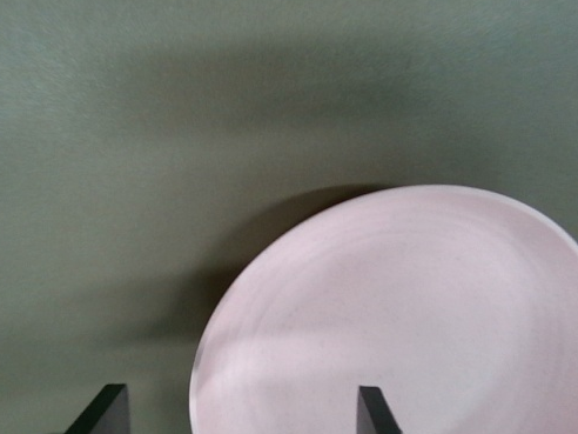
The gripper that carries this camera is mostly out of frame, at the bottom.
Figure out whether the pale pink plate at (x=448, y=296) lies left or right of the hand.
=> I'm going with right.
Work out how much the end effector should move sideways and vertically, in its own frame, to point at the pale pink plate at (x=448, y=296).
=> Go 3.8 in to the right and 1.3 in up.
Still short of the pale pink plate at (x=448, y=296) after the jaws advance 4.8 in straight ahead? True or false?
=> false
